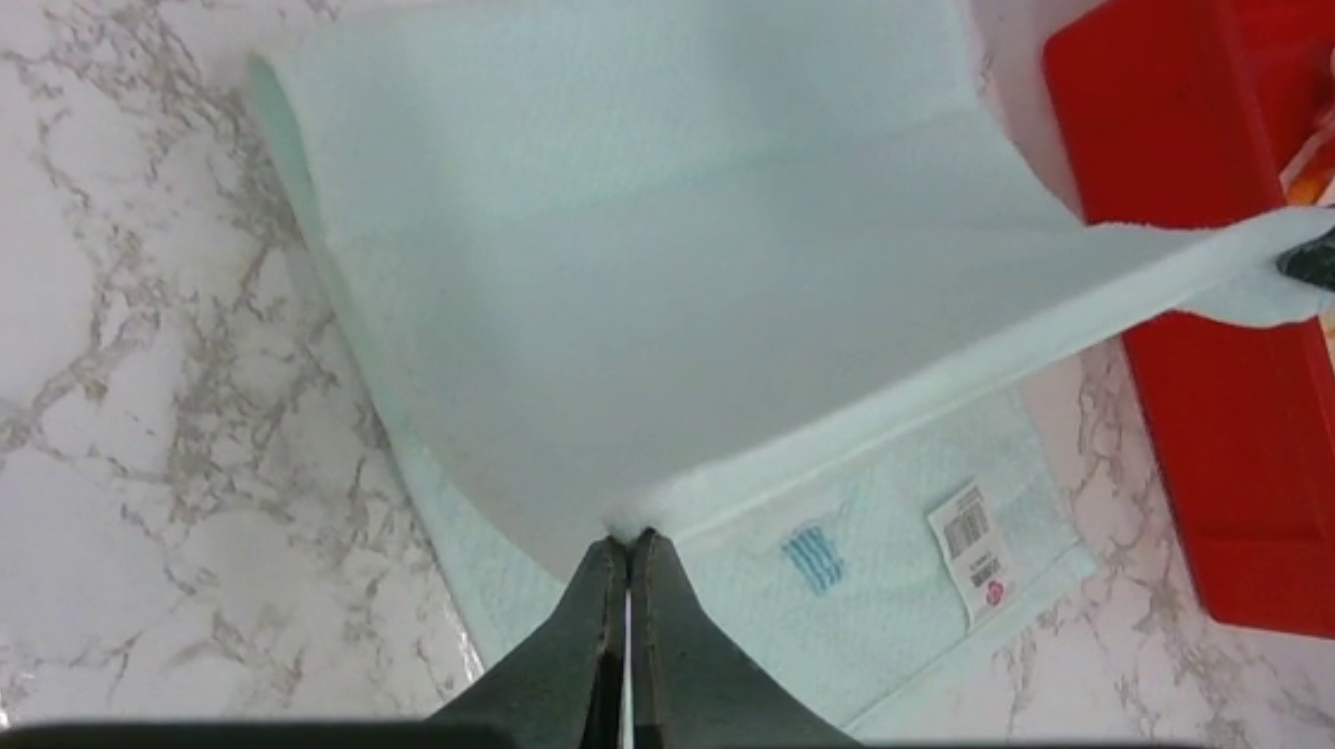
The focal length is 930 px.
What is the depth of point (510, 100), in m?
0.260
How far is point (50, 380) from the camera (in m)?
0.214
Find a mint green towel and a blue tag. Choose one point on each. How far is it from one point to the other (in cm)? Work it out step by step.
Mint green towel: at (650, 278), depth: about 25.4 cm
Blue tag: at (814, 560), depth: about 30.7 cm
Offset in the image plane: about 10.0 cm
Depth offset = 30.7 - 25.4 = 5.3 cm
Total distance = sqrt(offset in the image plane^2 + depth offset^2) = sqrt(10.0^2 + 5.3^2) = 11.3 cm
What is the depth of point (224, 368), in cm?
23.1
